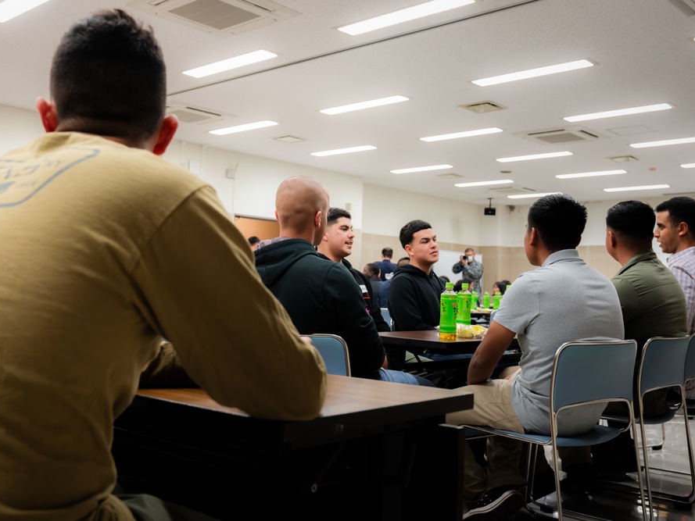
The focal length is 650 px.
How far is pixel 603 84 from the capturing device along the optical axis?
644 centimetres

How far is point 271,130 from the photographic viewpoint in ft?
28.6

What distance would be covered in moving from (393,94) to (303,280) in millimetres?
4927

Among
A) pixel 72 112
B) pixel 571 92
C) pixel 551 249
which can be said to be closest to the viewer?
pixel 72 112

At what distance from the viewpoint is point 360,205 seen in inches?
495

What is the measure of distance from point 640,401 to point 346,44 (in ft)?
12.9

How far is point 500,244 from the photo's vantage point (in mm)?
16338

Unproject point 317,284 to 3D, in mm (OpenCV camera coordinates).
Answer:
(-110, 90, 2413)

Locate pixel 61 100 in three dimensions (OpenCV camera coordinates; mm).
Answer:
(-427, -239, 966)

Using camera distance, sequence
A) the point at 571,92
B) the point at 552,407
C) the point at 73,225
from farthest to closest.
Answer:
the point at 571,92, the point at 552,407, the point at 73,225

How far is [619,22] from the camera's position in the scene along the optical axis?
499 cm

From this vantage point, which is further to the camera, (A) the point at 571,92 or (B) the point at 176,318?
(A) the point at 571,92

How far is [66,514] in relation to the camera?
2.51 feet

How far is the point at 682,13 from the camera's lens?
479 centimetres

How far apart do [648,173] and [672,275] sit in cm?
885

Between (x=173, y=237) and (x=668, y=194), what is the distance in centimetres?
1466

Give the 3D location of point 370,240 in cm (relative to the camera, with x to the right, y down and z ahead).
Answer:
(46, -40, 1331)

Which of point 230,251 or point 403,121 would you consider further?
point 403,121

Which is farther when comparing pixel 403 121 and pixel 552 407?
pixel 403 121

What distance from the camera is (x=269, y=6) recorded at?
4.82 meters

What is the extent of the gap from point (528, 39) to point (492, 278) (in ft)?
37.6

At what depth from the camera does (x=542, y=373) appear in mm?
2450

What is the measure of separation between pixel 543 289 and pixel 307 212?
101cm
